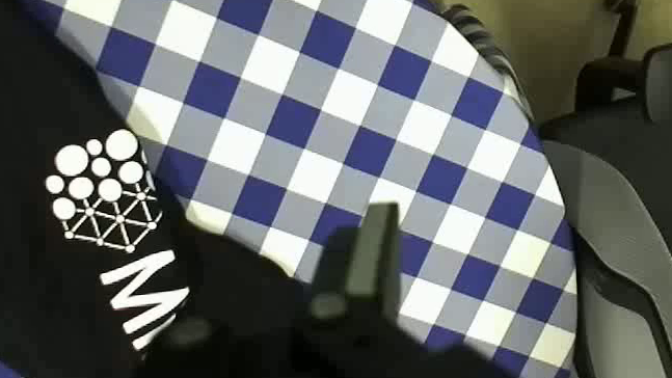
What's the distance to the surface at (469, 120) from the camera position, in m?
0.713 metres
What's the depth of the surface at (511, 134) in this frame, in m?
0.718 metres
What depth would a depth sensor at the camera report for the surface at (544, 9), in m?
1.546 metres
Is it more than 0.99 metres from the camera to the surface at (26, 153)? Yes or no?
no
Tell me how far it is between the surface at (511, 134) and the surface at (26, 153). Measure in m.
0.421 metres
Distance from camera to the surface at (553, 84) minus distance to the surface at (418, 136): what is it, in m?
0.879 metres
